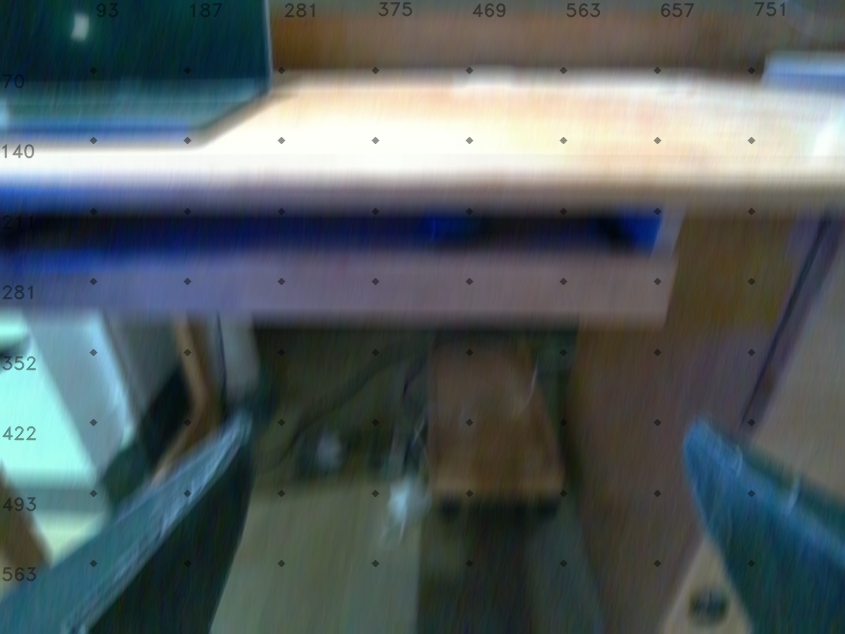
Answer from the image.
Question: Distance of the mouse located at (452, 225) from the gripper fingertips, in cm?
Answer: 27.9

